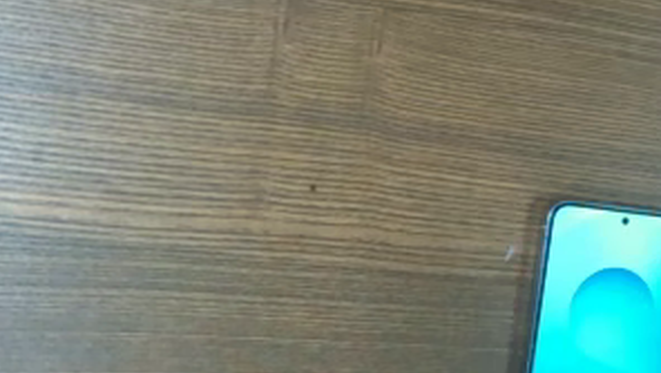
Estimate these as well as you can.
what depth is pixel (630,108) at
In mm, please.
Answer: 300
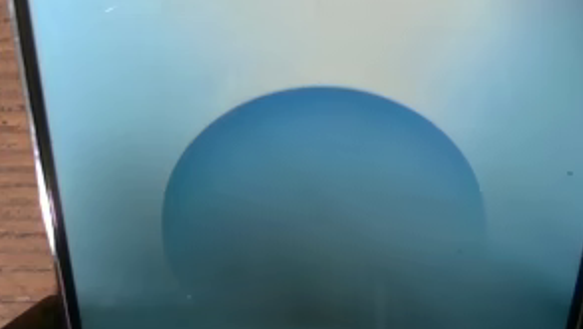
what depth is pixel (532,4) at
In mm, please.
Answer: 66
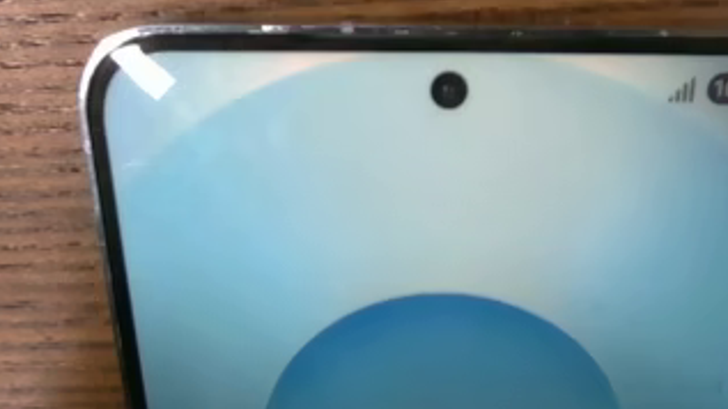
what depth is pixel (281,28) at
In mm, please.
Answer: 78
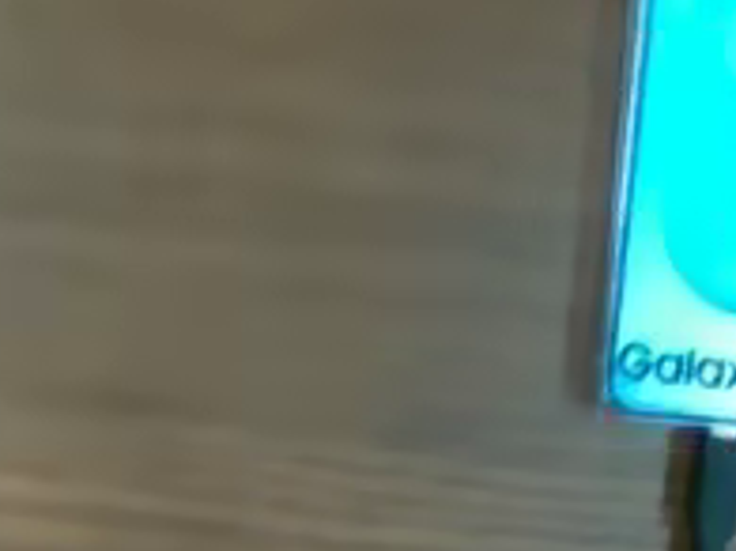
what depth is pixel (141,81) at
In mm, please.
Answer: 256
